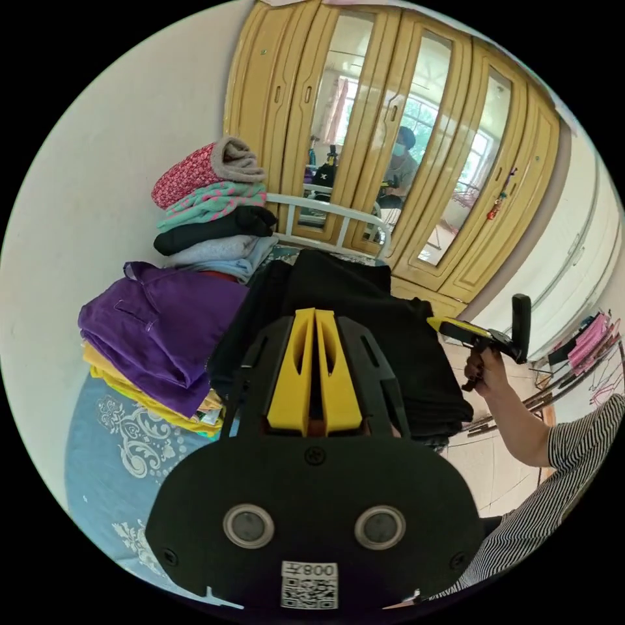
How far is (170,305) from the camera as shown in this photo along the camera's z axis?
31.9cm

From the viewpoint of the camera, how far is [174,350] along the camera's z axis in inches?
10.03

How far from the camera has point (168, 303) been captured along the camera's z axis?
32.1 cm

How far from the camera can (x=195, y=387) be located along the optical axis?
0.894 ft

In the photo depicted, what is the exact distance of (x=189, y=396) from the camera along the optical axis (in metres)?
0.26
